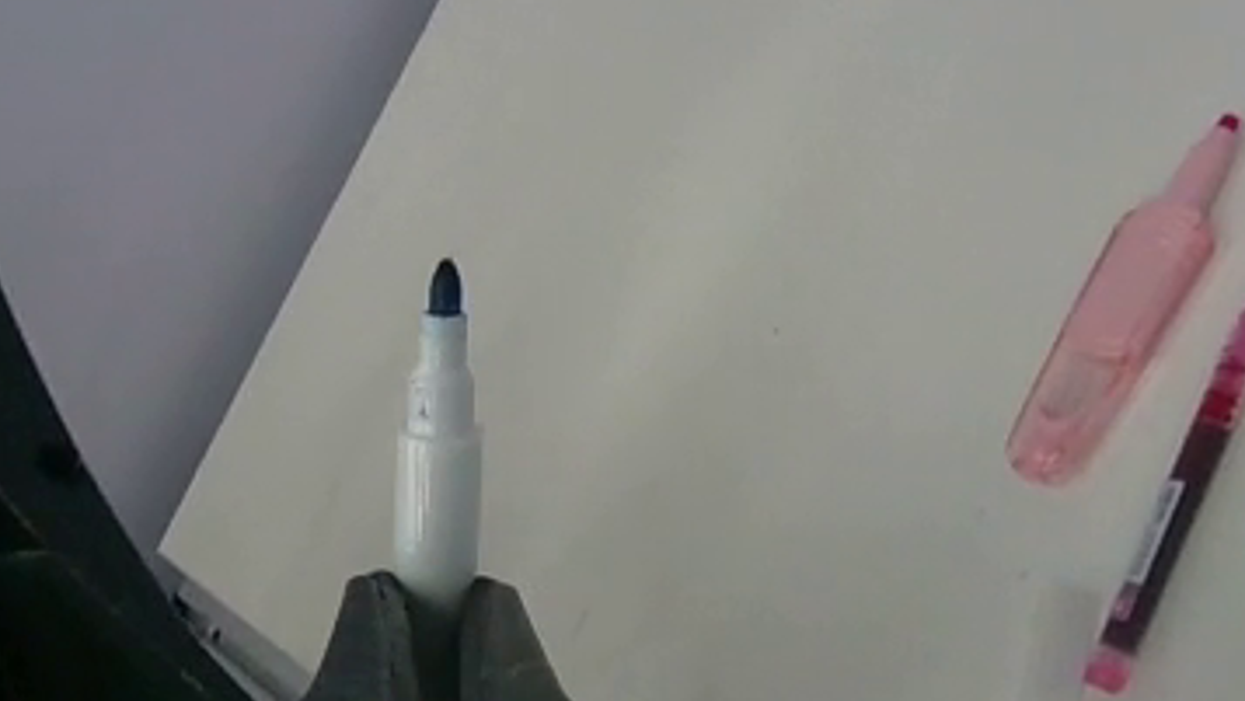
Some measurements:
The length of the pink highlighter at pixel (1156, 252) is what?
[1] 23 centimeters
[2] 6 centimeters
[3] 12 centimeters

[3] 12 centimeters

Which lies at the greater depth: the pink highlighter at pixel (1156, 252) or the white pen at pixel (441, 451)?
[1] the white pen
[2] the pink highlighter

[2] the pink highlighter

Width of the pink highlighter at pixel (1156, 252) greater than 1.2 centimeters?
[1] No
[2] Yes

[2] Yes

